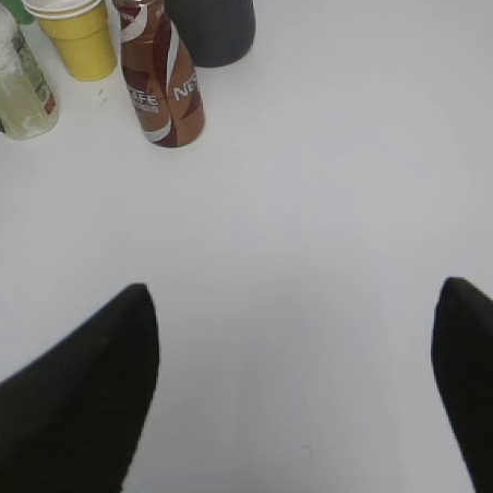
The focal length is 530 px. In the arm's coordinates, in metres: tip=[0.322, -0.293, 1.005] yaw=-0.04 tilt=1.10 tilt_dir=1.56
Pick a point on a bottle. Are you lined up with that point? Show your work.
Bottle: pixel (156, 62)
Where the gripper would land if lowered vertically: below the image
Gap right in the image ≈ -0.105 m
Gap up in the image ≈ 0.281 m
Image right, in the arm's axes = (cos(yaw), sin(yaw)) = (cos(-0.04), sin(-0.04)) = (0.999, -0.040)
Image up, in the arm's axes = (-sin(yaw), cos(yaw)) = (0.040, 0.999)
Move = gap right × image right + gap up × image up = -0.105 × (0.999, -0.040) + 0.281 × (0.040, 0.999) = (-0.094, 0.285) m
Goal = tip + move = (0.322, -0.293) + (-0.094, 0.285) = (0.228, -0.008) m
Distance to move = √((-0.094)² + 0.285²) = 0.300 m
Lined up (within 0.02 m)? 0.300 ≥ 0.02, so no
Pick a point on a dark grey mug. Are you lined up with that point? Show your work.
Dark grey mug: pixel (209, 10)
Where the gripper would land if lowered vertically: below the image
Gap right in the image ≈ -0.077 m
Gap up in the image ≈ 0.382 m
Image right, in the arm's axes = (cos(yaw), sin(yaw)) = (cos(-0.04), sin(-0.04)) = (0.999, -0.040)
Image up, in the arm's axes = (-sin(yaw), cos(yaw)) = (0.040, 0.999)
Move = gap right × image right + gap up × image up = -0.077 × (0.999, -0.040) + 0.382 × (0.040, 0.999) = (-0.062, 0.385) m
Goal = tip + move = (0.322, -0.293) + (-0.062, 0.385) = (0.260, 0.092) m
Distance to move = √((-0.062)² + 0.385²) = 0.390 m
Lined up (within 0.02 m)? 0.390 ≥ 0.02, so no
